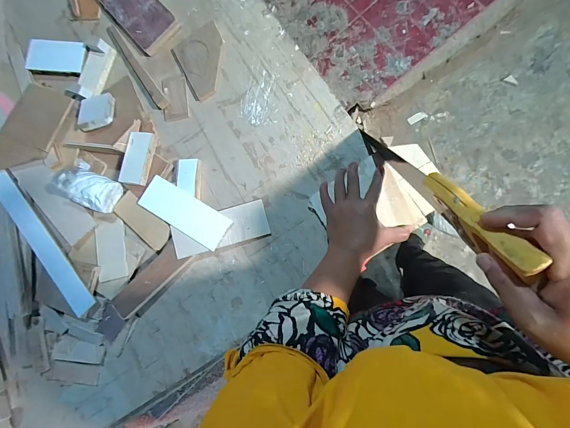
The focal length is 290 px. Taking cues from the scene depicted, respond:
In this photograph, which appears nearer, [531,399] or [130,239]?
[531,399]

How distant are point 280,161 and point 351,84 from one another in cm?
73.3

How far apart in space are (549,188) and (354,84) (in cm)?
77.3

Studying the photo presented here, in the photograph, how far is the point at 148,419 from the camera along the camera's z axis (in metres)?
0.617

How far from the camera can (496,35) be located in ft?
3.571

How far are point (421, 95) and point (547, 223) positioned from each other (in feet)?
3.634

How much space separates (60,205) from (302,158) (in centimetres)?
48.5

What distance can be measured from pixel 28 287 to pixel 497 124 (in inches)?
57.68

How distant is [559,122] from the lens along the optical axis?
103.7 centimetres

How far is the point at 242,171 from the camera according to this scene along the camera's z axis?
1.799 ft

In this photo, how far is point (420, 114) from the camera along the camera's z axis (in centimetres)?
114.6

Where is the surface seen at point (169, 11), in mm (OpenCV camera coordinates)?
(-232, -408, 593)

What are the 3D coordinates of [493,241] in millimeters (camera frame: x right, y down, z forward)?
(166, 22, 235)

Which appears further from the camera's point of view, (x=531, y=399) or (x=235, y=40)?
(x=235, y=40)

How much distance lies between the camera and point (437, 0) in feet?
3.408

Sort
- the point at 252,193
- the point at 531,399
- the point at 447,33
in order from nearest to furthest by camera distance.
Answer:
the point at 531,399 < the point at 252,193 < the point at 447,33

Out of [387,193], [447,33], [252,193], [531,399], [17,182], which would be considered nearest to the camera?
[531,399]

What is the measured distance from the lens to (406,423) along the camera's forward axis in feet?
0.587

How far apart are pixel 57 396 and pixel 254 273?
45.6 cm

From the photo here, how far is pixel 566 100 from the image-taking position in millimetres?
1035

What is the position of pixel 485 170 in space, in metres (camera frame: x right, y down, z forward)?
(0.730, -0.159, 1.075)

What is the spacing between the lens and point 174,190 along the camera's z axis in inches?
21.49
